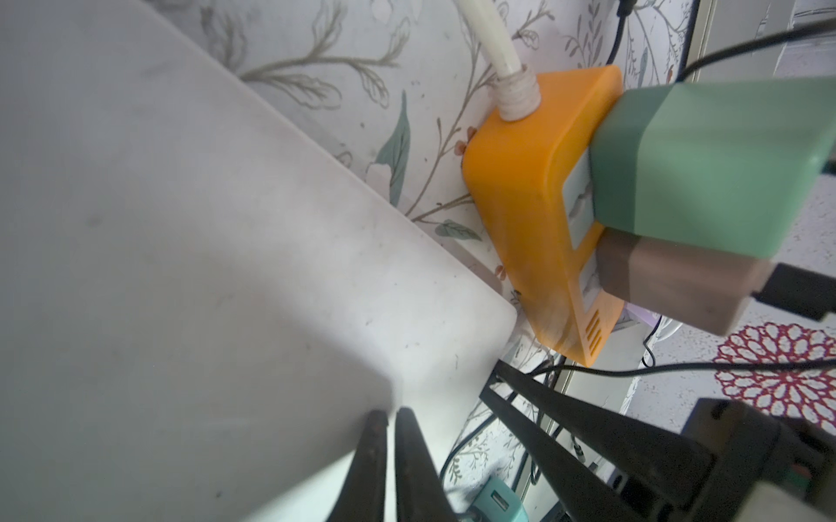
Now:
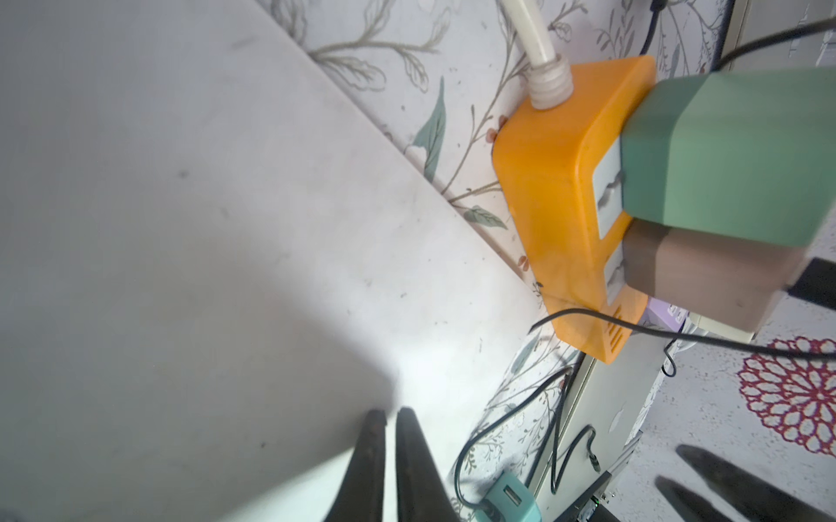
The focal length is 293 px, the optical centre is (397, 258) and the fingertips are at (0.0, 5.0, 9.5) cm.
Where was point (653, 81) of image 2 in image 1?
[620, 90]
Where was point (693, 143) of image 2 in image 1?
[661, 155]
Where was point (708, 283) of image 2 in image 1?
[679, 290]
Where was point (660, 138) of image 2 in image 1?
[628, 149]
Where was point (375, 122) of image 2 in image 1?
[329, 144]
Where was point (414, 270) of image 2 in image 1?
[383, 294]
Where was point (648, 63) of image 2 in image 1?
[614, 73]
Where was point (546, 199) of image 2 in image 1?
[518, 212]
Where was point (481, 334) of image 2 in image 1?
[457, 351]
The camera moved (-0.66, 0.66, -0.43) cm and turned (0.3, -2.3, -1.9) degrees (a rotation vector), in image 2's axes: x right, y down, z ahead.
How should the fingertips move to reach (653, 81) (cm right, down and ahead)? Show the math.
In image 1: (620, 90)
Lens distortion: small
With the camera's turn undone = (620, 90) rotated by (-0.3, 2.3, 1.9) degrees = (644, 94)
Disparity in y = 94 - 81 = 13 px
Pixels from centre = 94 - 258 = -164 px
Depth = (focal length × move down - pixels from centre × move ahead) / disparity = (293 × 0.66 - (-164) × (-0.43)) / 13 = (193.38 - 70.52) / 13 = 122.86 / 13 = 9.5 cm
Right of the camera ≈ 8.4 cm
Down from the camera ≈ -5.5 cm
Offset = (right, down, depth) - fingertips = (8.4, -5.5, 9.5) - (0.0, 5.0, 9.5) = (8.4, -10.5, 0.0) cm
Between the fingers? no
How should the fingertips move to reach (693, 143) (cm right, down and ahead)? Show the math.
In image 1: (661, 155)
Lens distortion: small
With the camera's turn undone = (661, 155) rotated by (-0.3, 2.3, 1.9) degrees = (686, 162)
Disparity in y = 162 - 143 = 19 px
Pixels from centre = 162 - 258 = -96 px
Depth = (focal length × move down - pixels from centre × move ahead) / disparity = (293 × 0.66 - (-96) × (-0.43)) / 19 = (193.38 - 41.28) / 19 = 152.1 / 19 = 8.0 cm
Right of the camera ≈ 8.2 cm
Down from the camera ≈ -3.0 cm
Offset = (right, down, depth) - fingertips = (8.2, -3.0, 8.0) - (0.0, 5.0, 9.5) = (8.2, -8.0, -1.5) cm
Between the fingers? no
